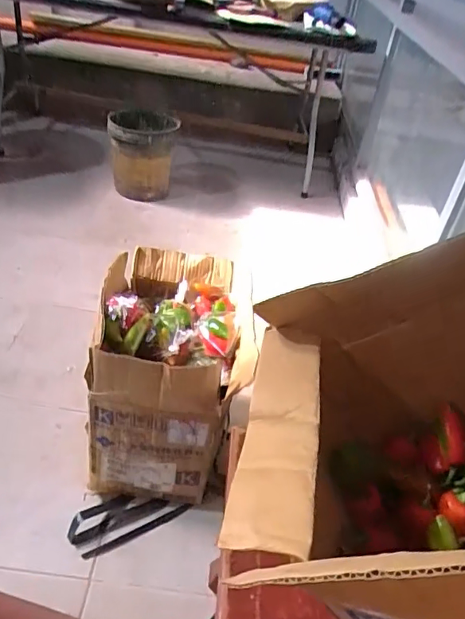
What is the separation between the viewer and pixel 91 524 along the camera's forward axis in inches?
42.13

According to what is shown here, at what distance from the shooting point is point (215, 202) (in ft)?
7.042

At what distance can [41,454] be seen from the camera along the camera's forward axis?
1200mm

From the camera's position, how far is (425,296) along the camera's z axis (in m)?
0.497

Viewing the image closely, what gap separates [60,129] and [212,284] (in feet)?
6.415

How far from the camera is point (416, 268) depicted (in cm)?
45.7

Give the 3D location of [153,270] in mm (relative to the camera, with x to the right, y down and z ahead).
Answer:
(-199, -99, 1252)

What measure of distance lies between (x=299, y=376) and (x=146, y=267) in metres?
0.825

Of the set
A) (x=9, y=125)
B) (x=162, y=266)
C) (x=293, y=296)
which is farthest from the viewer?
(x=9, y=125)

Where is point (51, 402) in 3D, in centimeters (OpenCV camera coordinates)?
(-47.6, 24.4, 130.7)

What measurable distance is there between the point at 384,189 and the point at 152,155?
1.101 m

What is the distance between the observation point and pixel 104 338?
0.959 meters

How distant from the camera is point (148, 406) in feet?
2.979

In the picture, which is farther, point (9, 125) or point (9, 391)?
point (9, 125)

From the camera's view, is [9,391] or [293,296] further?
[9,391]

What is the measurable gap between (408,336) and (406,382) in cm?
7.5

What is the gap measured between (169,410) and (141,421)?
0.267 feet

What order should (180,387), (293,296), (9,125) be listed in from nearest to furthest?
(293,296), (180,387), (9,125)

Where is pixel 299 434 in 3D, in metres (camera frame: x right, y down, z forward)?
(0.061, 0.114, 0.452)

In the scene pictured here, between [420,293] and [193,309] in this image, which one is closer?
[420,293]

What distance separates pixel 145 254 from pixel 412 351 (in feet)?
2.597

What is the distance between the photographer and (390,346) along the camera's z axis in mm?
565

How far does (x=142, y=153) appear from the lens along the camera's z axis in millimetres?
2116
